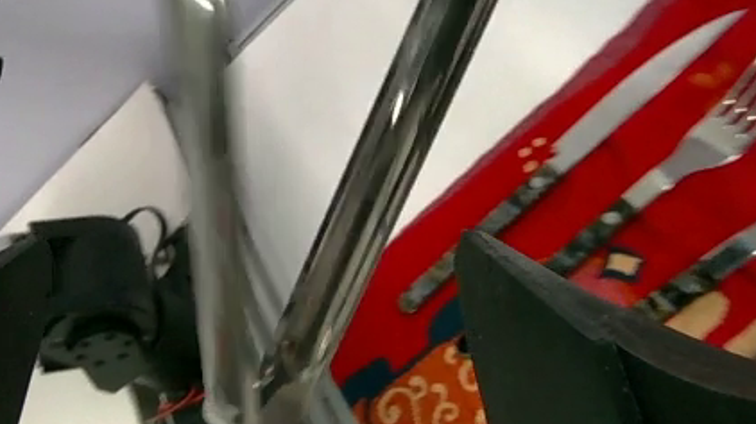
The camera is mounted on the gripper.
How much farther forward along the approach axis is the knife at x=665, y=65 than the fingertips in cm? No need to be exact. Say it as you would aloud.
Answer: Nineteen centimetres.
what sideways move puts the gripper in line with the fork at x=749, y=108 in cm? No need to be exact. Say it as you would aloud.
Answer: Right: twenty-three centimetres.
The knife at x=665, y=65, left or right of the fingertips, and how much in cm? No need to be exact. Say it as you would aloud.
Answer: Right: twenty-one centimetres.
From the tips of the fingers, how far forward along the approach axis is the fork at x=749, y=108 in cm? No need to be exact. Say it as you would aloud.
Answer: Fifteen centimetres.
